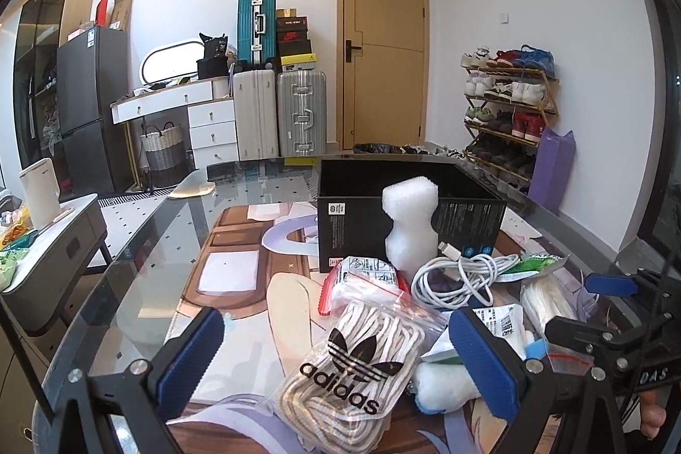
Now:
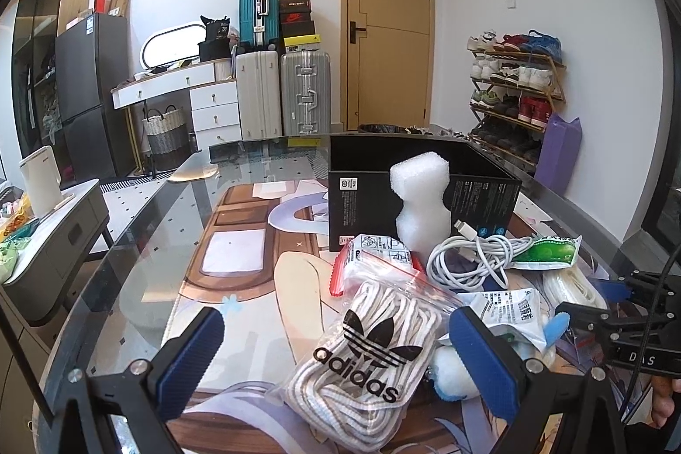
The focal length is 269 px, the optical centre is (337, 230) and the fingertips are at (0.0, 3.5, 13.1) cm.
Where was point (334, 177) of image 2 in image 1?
[323, 203]
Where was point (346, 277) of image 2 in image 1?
[333, 298]
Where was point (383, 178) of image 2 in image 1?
[370, 203]
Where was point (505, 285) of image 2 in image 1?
[488, 302]
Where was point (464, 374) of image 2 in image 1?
[444, 389]
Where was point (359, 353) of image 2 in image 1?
[343, 368]
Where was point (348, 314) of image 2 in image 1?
[333, 333]
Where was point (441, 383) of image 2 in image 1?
[421, 397]
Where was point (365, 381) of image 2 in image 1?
[347, 394]
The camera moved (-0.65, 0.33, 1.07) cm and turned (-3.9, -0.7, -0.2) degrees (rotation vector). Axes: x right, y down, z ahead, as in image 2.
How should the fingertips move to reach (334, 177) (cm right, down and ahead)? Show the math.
Match in image 1: (323, 203)
Lens distortion: small
Corrected for the turn = (323, 203) rotated by (3.9, 0.7, 0.2) degrees = (326, 184)
Shift in x = 326 − 334 = -8 px, too small to triangulate
Estimated depth ≈ 19.6 cm
Right of the camera = (x − centre x) × depth ÷ focal length = (334 − 337) × 19.6 ÷ 269 = -0.2 cm
Down from the camera = (y − centre y) × depth ÷ focal length = (177 − 230) × 19.6 ÷ 269 = -3.9 cm
Offset = (right, down, depth) − fingertips = (-0.2, -3.9, 19.6) − (0.0, 3.5, 13.1) = (-0.2, -7.4, 6.5) cm
Would the fingertips close on that exact spot? no
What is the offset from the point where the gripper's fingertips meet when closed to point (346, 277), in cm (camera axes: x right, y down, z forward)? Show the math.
Match in image 1: (333, 298)
Lens distortion: small
Corrected for the turn = (333, 298) rotated by (3.9, 0.7, 0.2) degrees = (336, 279)
Shift in x = 336 − 346 = -10 px
Pixels from centre = 336 − 337 = -1 px
Depth = (focal length × move right − pixels from centre × move ahead) ÷ shift = (269 × (-0.65) − (-1) × 1.07) ÷ (-10) = (-174.85 − (-1.07)) ÷ (-10) = -173.78 ÷ (-10) = 17.4 cm
Right of the camera = (x − centre x) × depth ÷ focal length = (346 − 337) × 17.4 ÷ 269 = 0.6 cm
Down from the camera = (y − centre y) × depth ÷ focal length = (277 − 230) × 17.4 ÷ 269 = 3.0 cm
Offset = (right, down, depth) − fingertips = (0.6, 3.0, 17.4) − (0.0, 3.5, 13.1) = (0.6, -0.5, 4.3) cm
Would the fingertips close on that exact spot? no
